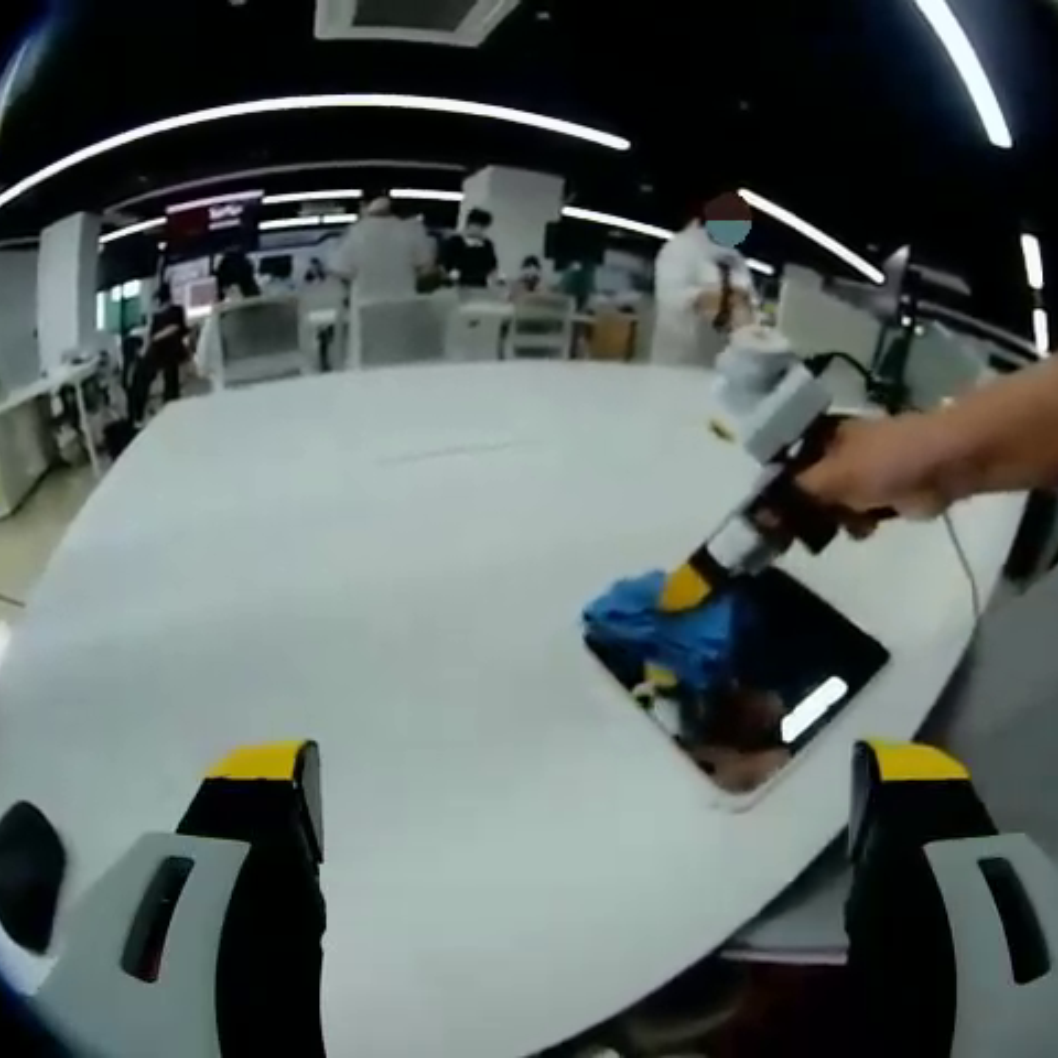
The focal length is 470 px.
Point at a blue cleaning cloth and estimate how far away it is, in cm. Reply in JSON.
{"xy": [693, 640], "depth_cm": 29.9}
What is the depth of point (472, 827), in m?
0.200
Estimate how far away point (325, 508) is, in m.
0.454
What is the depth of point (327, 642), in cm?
29.5
